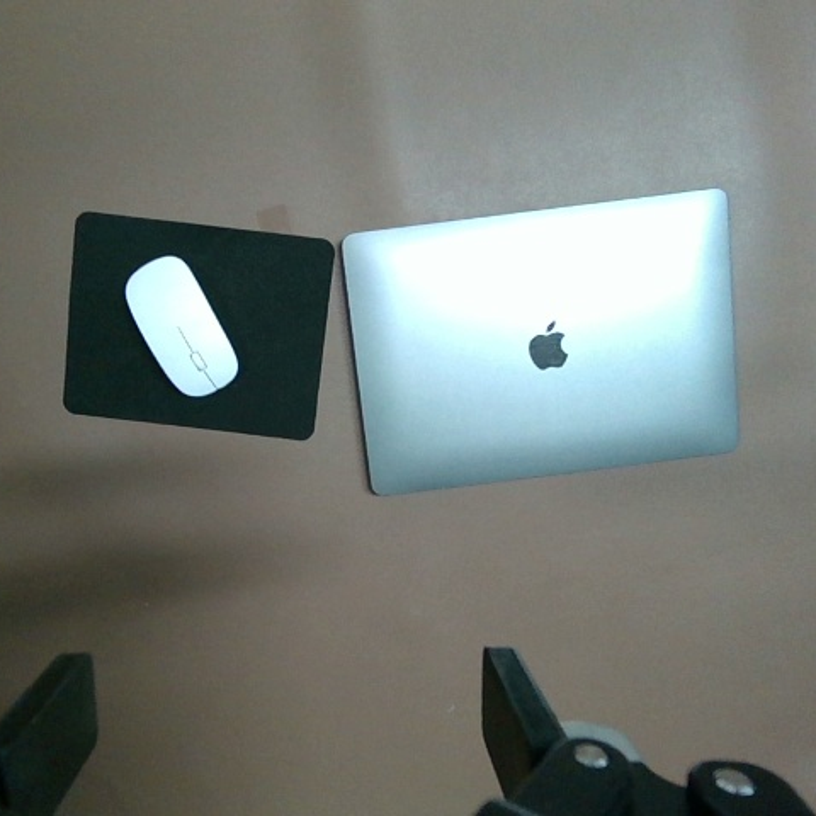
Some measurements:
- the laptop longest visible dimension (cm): 30.3
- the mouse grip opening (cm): 5.6
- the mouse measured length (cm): 11.1
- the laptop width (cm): 20.8
